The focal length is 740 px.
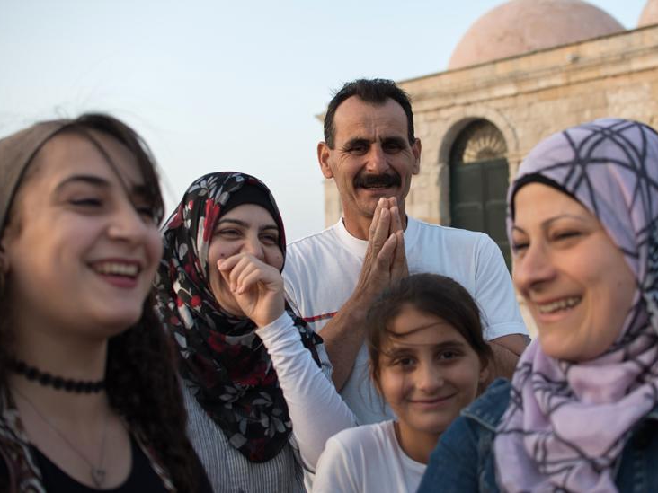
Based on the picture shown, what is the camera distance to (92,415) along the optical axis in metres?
1.85

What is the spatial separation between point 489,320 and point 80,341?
203 centimetres

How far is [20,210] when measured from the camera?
1698 mm

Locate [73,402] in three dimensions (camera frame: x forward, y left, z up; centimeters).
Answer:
(180, 60, -37)

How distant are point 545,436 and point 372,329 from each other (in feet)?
3.26

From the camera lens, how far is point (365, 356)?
10.4 ft

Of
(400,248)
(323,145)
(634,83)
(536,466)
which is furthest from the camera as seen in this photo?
(634,83)

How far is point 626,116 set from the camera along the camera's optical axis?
13.3m

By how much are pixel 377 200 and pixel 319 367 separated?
102 cm

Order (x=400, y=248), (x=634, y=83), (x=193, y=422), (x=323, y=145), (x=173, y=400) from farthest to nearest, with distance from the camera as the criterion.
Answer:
(x=634, y=83) → (x=323, y=145) → (x=400, y=248) → (x=193, y=422) → (x=173, y=400)

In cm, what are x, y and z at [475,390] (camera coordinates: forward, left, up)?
(247, -49, -48)

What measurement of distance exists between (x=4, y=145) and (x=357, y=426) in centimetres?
143

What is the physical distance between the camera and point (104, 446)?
1.84 meters

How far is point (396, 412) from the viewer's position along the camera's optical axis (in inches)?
97.6

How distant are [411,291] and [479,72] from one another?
13406mm

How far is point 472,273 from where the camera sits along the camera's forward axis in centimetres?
345

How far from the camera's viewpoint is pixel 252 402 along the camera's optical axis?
2765 mm

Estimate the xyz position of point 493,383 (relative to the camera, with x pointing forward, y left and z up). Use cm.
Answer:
(197, -44, -37)

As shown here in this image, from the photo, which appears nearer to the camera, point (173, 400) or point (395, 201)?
point (173, 400)

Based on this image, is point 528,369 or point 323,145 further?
point 323,145

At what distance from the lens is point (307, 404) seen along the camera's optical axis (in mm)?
2597

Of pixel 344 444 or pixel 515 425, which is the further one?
pixel 344 444

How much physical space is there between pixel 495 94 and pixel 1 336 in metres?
14.2
